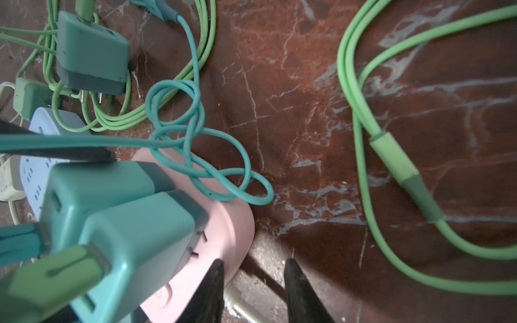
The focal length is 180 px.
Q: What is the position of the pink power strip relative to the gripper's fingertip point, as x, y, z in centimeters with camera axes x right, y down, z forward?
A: [-1.0, -1.9, 0.1]
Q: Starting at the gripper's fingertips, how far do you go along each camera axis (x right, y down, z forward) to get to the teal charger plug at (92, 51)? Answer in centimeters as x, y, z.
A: [-12.1, -13.0, 4.5]
